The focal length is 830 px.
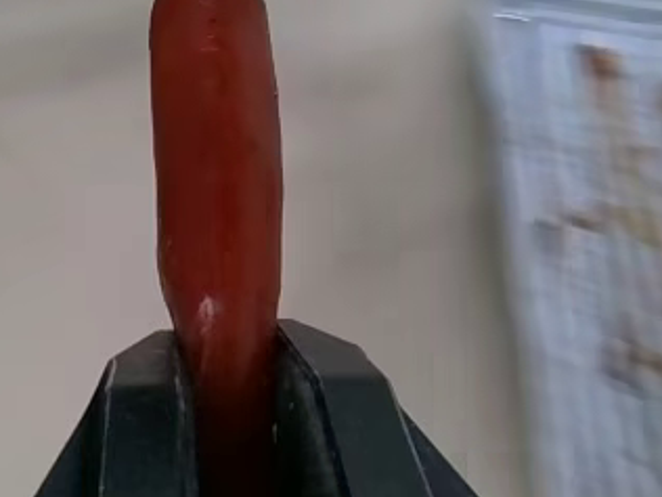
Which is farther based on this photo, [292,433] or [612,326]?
[612,326]

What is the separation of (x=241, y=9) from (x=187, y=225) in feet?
0.081

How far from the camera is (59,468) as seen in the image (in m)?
0.067

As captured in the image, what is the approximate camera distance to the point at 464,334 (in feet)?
0.720

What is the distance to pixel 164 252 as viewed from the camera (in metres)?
0.088

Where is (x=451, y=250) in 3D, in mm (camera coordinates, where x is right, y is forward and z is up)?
(31, 231, -1)

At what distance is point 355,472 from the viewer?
0.067 metres

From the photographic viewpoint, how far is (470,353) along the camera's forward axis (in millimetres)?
217

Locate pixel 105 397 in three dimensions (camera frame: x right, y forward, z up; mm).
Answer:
(-21, 73, -14)

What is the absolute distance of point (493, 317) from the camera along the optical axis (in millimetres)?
225

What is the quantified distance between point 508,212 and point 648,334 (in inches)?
1.92

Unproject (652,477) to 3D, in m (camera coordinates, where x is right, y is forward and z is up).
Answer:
(0.077, 0.213, -0.056)

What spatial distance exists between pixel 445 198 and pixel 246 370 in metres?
0.161

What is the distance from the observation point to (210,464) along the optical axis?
0.271 ft

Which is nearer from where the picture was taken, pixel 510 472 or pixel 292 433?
pixel 292 433

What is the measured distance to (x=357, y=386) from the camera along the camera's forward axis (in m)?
0.077

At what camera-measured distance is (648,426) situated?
0.221 meters

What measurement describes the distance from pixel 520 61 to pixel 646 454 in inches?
4.63
